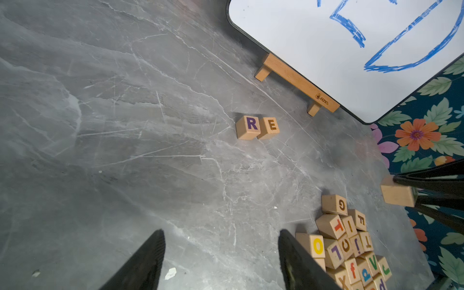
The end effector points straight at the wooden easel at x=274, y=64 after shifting 10 cm right and 8 cm up.
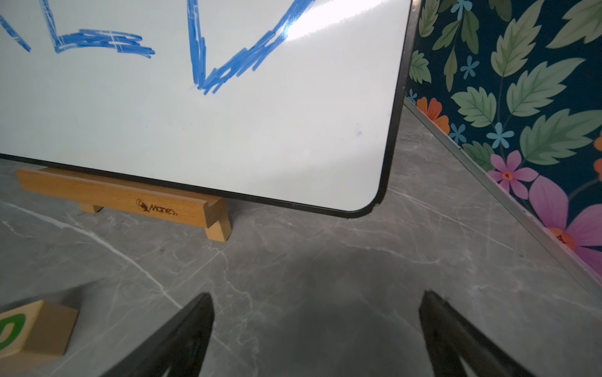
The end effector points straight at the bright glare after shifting 1 cm right and 11 cm up.
